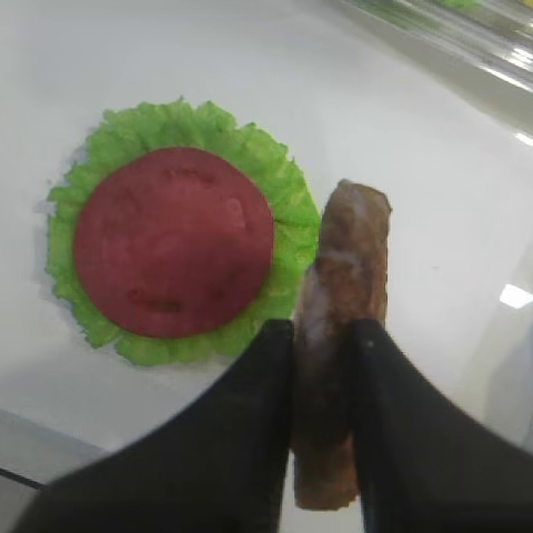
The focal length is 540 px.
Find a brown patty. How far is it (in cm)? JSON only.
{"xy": [339, 322], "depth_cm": 11.6}
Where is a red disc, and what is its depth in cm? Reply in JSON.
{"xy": [172, 240], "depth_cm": 23.2}
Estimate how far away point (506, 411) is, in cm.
27.6
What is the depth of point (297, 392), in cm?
11.4
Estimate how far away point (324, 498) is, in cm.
12.0
